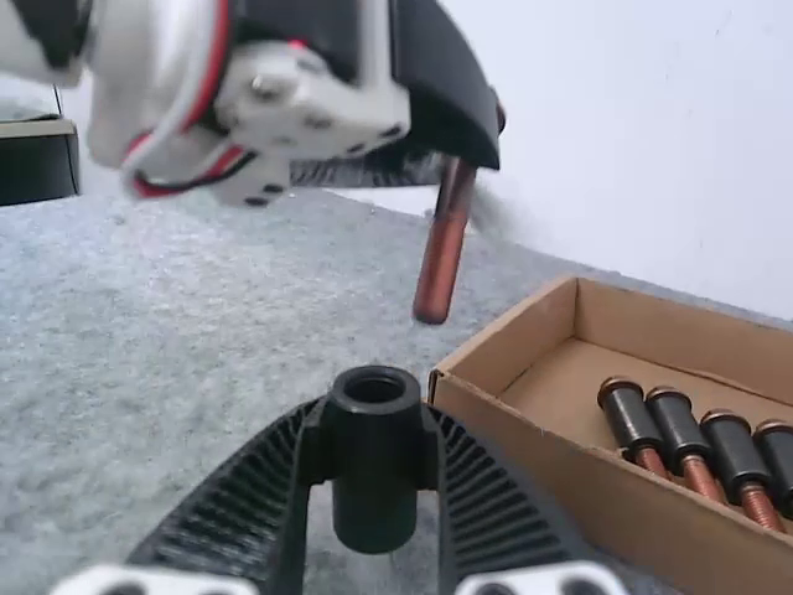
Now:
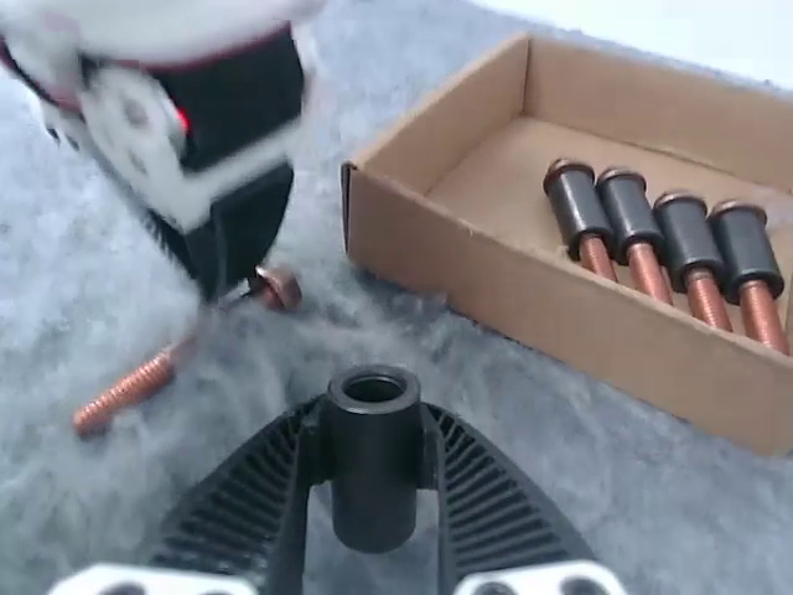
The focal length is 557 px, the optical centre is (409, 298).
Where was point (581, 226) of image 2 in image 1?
[635, 436]
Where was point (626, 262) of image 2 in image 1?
[680, 472]
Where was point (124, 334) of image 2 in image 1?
hidden
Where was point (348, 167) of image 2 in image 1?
[436, 374]
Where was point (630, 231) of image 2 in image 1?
[681, 443]
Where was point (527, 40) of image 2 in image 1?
[575, 279]
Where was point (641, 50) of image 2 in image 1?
[674, 290]
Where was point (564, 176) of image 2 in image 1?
[616, 392]
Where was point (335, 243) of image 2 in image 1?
hidden
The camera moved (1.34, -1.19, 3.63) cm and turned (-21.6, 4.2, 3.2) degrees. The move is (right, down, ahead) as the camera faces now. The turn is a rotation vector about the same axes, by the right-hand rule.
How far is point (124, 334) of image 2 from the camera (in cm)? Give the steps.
In image 1: hidden, so can't triangulate
Estimated depth ≈ 17.8 cm
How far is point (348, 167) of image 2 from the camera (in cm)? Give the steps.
In image 1: (436, 374)
Lens distortion: small
Corrected for the turn = (436, 374) rotated by (21.6, -4.2, -3.2) degrees = (393, 160)
Shift in x = 393 − 348 = 45 px
Pixels from centre = 393 − 409 = -16 px
Depth = (focal length × move right − pixels from centre × move ahead) ÷ shift = (557 × 1.34 − (-16) × 3.63) ÷ 45 = (746.38 − (-58.08)) ÷ 45 = 804.46 ÷ 45 = 17.9 cm
